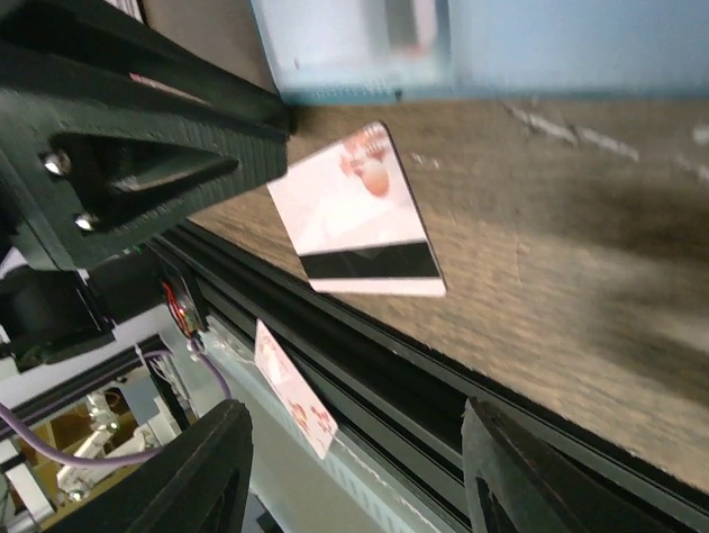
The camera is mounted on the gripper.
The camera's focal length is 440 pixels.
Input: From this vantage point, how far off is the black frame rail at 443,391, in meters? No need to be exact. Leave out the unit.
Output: 0.17
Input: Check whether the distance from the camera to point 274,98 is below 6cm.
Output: no
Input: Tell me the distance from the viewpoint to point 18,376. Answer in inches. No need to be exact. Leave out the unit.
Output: 25
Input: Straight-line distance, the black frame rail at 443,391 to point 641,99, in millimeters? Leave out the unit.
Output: 121
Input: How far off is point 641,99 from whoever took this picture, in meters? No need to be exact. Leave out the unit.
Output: 0.07
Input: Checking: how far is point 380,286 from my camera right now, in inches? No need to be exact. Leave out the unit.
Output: 6
